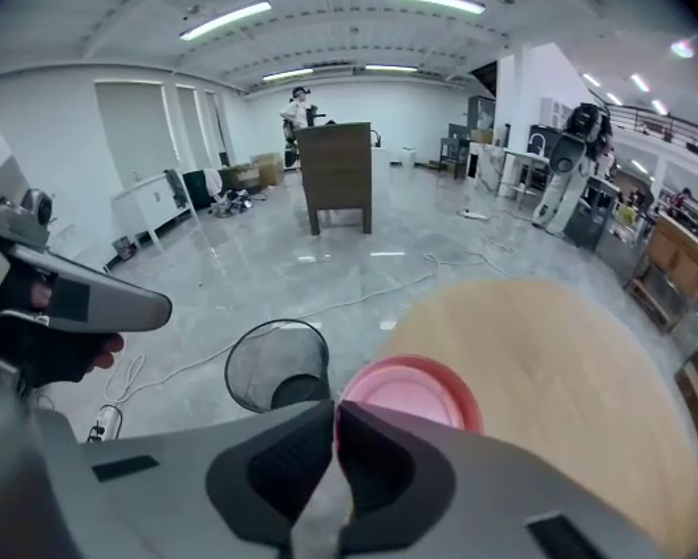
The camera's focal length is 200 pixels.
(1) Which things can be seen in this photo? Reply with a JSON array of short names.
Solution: ["gripper jaws", "pink round dish", "black mesh basket", "wooden tabletop", "white cable", "power strip", "brown wooden furniture", "white cabinet", "cardboard boxes", "people", "ceiling lights"]
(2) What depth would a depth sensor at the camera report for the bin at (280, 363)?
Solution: ~0.65 metres
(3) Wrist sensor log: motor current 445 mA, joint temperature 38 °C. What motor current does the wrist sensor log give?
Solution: 445 mA
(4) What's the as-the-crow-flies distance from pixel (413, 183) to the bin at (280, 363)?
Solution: ~3.23 metres
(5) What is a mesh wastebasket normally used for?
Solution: It is normally used for holding rubbish such as waste paper.
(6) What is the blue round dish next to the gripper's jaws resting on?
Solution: The round dish is pink, not blue, and it is on a light wooden tabletop.
